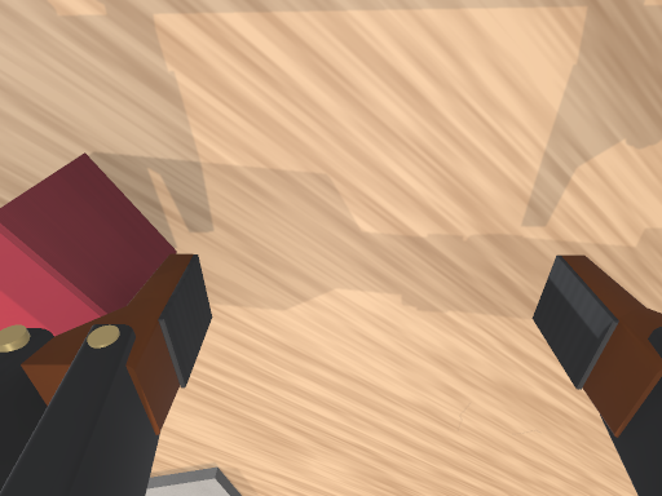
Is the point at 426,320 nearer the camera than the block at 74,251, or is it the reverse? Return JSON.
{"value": "block at 74,251"}

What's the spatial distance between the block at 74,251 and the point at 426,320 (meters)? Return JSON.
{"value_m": 0.096}

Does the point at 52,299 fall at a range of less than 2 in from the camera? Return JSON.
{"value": false}

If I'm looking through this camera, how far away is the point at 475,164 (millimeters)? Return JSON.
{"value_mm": 93}

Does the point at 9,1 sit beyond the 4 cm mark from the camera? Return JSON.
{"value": true}

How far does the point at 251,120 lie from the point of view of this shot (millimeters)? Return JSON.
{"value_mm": 87}

